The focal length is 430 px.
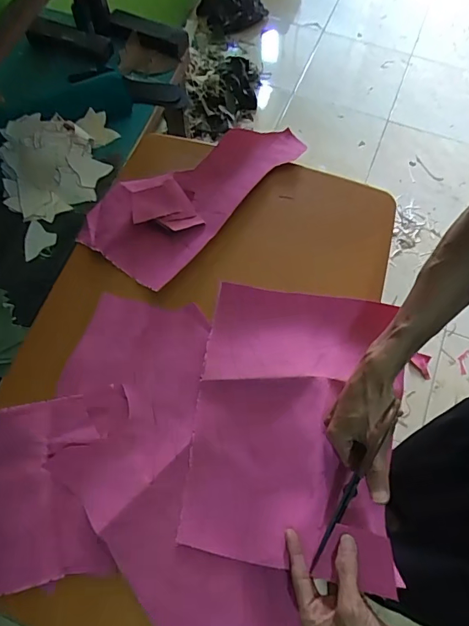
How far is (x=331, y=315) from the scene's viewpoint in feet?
2.107

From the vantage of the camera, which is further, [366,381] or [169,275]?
[169,275]

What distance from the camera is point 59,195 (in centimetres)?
86.7

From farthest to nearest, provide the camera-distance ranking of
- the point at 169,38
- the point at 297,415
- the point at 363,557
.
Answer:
the point at 169,38, the point at 297,415, the point at 363,557

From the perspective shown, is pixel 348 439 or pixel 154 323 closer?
pixel 348 439

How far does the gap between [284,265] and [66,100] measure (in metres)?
0.770

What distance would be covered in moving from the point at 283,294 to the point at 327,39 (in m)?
1.750

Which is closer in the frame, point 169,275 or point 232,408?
point 232,408

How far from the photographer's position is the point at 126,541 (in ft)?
1.709

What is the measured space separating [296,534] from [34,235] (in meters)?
0.684

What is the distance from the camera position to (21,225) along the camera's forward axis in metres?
0.845

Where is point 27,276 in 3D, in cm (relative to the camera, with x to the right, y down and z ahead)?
(-38.1, -6.6, 79.8)

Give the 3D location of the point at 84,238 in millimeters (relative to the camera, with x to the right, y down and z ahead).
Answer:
(-249, -124, 719)

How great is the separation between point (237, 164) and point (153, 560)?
0.606 metres

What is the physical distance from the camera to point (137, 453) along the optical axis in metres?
0.569

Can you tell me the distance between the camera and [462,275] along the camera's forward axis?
44.5 centimetres

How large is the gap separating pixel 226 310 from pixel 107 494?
0.950 feet

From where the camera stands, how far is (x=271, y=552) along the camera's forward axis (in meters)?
0.494

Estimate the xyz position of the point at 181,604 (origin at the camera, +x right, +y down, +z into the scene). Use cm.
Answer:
(-6.1, 33.6, 50.1)

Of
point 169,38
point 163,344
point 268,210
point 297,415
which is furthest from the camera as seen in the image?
point 169,38

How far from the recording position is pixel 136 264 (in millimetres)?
686

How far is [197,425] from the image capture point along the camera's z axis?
0.580 meters

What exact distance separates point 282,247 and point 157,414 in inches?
13.42
